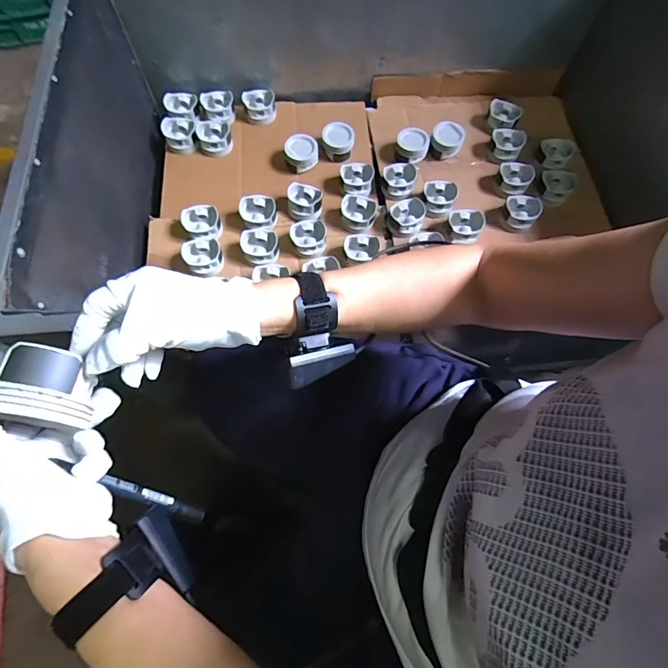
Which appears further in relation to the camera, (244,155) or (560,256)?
(244,155)

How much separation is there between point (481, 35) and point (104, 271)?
998 mm

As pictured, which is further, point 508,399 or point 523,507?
point 508,399

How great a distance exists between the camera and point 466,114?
1.082 metres

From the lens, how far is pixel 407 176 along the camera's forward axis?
36.48 inches

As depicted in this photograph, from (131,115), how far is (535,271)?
0.929 metres

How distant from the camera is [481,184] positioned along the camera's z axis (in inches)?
37.66

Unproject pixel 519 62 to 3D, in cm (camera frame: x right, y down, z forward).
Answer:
(46.8, -68.3, 104.5)

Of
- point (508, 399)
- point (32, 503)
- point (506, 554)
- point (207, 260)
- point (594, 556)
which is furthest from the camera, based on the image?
point (207, 260)

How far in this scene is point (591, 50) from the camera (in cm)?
95.2

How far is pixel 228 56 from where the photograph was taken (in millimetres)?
956

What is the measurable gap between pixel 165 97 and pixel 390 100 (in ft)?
1.809

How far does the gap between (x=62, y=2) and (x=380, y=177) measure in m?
0.633

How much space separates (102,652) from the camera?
25.5cm

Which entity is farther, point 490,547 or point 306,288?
point 306,288

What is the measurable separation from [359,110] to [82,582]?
43.47 inches

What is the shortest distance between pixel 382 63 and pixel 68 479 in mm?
1085

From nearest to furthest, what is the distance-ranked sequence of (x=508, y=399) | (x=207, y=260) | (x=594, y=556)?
(x=594, y=556), (x=508, y=399), (x=207, y=260)

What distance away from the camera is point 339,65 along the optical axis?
1.005 m

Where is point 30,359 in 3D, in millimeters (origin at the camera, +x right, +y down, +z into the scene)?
(-222, 19, 303)

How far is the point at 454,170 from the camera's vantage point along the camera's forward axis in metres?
0.972

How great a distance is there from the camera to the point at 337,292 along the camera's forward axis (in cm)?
35.3

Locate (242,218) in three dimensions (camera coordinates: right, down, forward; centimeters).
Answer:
(-19.4, -24.6, 88.2)
